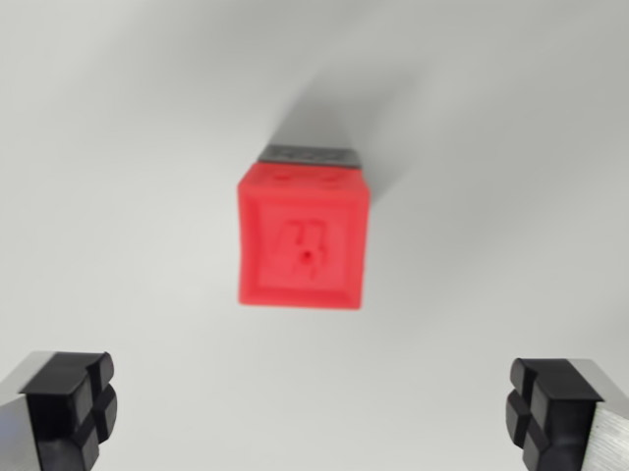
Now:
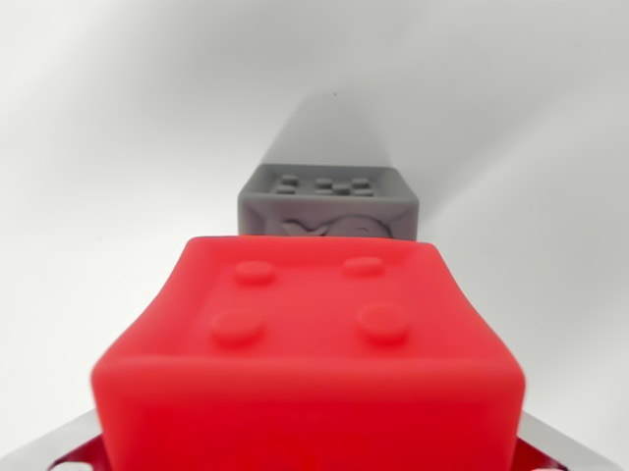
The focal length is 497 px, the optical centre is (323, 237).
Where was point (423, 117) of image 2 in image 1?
[372, 117]
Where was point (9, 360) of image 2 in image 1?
[94, 275]
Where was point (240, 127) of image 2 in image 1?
[256, 120]
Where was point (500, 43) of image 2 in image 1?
[420, 72]
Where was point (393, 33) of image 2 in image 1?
[354, 64]
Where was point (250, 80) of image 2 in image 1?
[263, 91]
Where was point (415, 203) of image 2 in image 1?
[359, 165]
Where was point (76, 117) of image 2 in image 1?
[151, 111]
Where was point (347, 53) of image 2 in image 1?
[325, 75]
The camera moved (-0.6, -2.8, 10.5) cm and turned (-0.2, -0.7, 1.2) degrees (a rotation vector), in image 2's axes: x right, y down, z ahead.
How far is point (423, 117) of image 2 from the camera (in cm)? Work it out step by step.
Same point in image 1: (372, 117)
Lens distortion: small
Without the rotation = (372, 117) rotated by (0.2, 0.7, -1.2) degrees = (376, 114)
Parallax in x = 376 - 423 = -47 px
Pixels from centre = 376 - 323 = 53 px
Depth = (focal length * move right - pixels from centre * move ahead) / parallax = (497 * (-0.6) - 53 * 10.5) / (-47) = (-298.2 - 556.5) / (-47) = -854.7 / (-47) = 18.2 cm
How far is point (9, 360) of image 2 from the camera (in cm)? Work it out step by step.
Same point in image 1: (94, 275)
Lens distortion: small
Without the rotation = (94, 275) rotated by (0.2, 0.7, -1.2) degrees = (102, 278)
Parallax in x = 102 - 9 = 93 px
Pixels from centre = 102 - 323 = -221 px
Depth = (focal length * move right - pixels from centre * move ahead) / parallax = (497 * (-0.6) - (-221) * 10.5) / 93 = (-298.2 - (-2320.5)) / 93 = 2022.3 / 93 = 21.7 cm
